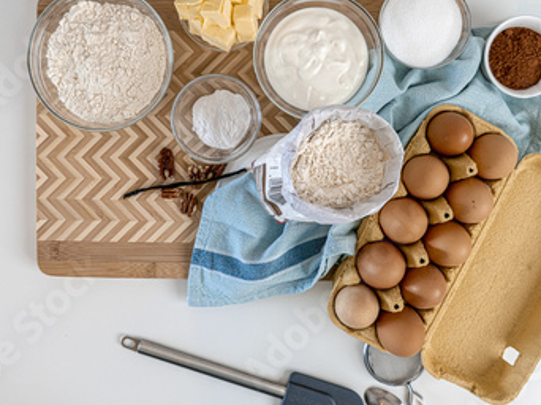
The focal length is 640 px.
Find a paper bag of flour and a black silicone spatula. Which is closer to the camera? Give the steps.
Paper bag of flour: at (331, 168), depth ≈ 52.8 cm
Black silicone spatula: at (295, 393), depth ≈ 66.8 cm
Compare the depths: 52.8 < 66.8
Closer: paper bag of flour
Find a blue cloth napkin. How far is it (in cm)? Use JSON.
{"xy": [312, 247], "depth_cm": 65.1}
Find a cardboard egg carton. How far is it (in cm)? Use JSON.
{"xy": [499, 269], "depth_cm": 65.5}
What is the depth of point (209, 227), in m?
0.643
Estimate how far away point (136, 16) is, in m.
0.618
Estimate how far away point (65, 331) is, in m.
0.676
